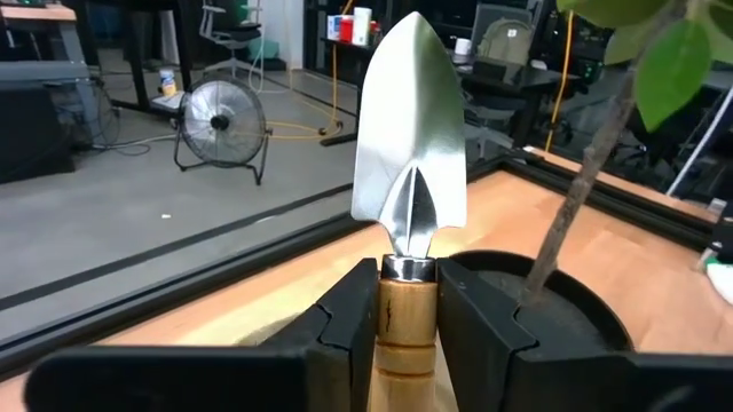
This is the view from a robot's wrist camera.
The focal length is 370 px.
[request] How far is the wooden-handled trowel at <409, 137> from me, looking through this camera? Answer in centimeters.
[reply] About 10.7 centimeters.
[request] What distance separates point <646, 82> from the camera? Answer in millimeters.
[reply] That's 130 millimeters.
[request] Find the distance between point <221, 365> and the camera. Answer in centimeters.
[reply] Depth: 3.5 centimeters.
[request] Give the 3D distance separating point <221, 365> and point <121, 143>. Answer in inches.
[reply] Looks like 125.5 inches.
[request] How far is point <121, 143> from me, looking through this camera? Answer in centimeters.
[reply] 264.0 centimeters from the camera.
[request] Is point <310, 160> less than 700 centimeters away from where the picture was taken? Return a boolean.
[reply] True
